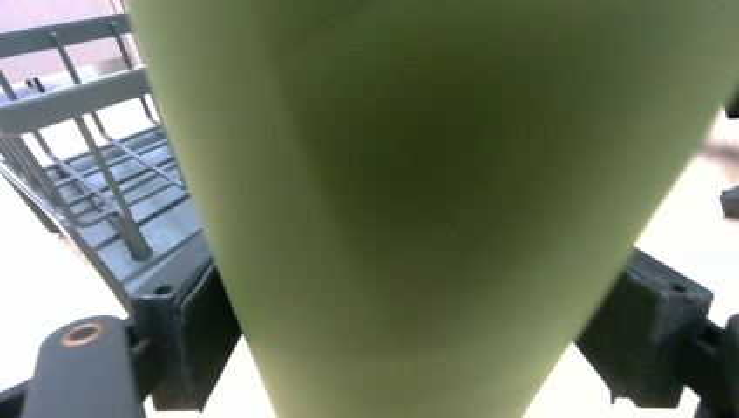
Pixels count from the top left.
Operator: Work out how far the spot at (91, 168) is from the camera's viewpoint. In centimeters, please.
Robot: 20.2 cm
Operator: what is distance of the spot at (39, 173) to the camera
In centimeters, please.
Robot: 13.3 cm
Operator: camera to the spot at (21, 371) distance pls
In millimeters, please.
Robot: 153 mm
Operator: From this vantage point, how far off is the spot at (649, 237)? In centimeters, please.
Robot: 21.8 cm
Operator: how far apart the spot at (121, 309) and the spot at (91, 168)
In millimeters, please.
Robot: 80 mm
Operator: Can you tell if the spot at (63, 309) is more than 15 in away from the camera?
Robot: no
